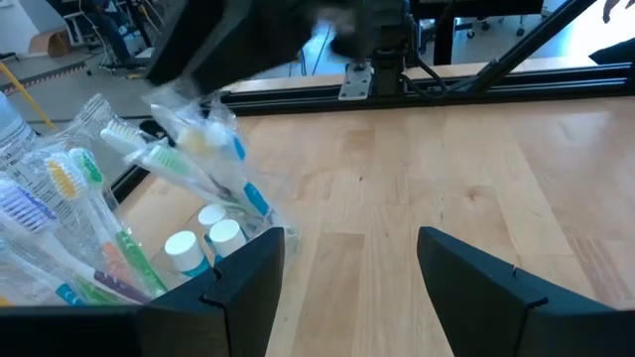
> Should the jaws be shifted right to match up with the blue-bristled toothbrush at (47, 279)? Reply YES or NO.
NO
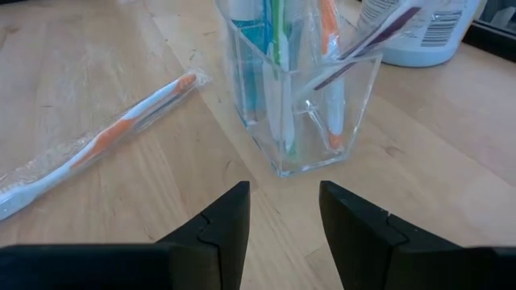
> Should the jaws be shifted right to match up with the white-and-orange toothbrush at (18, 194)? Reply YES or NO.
NO
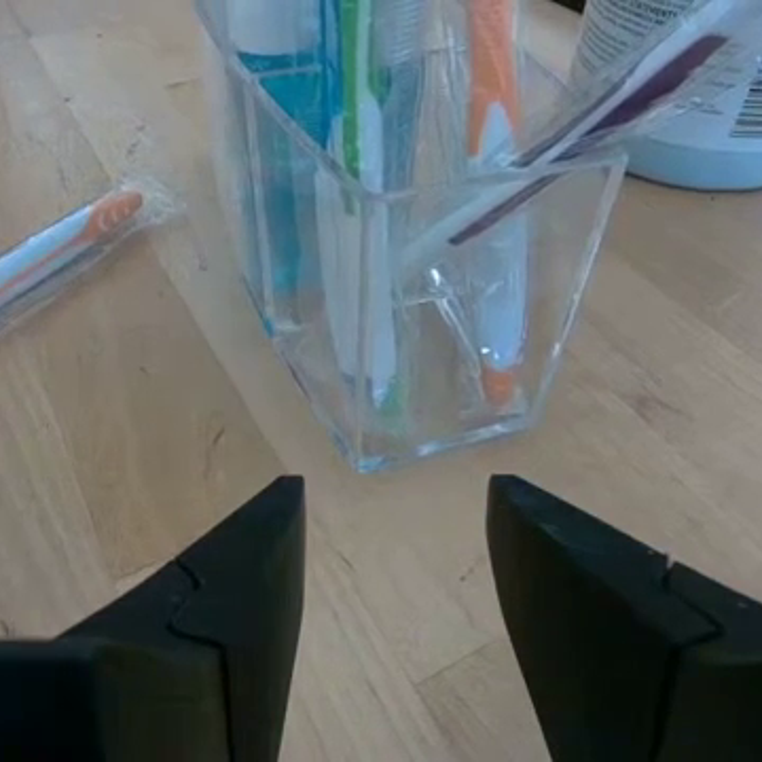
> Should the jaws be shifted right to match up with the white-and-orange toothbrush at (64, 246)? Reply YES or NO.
NO
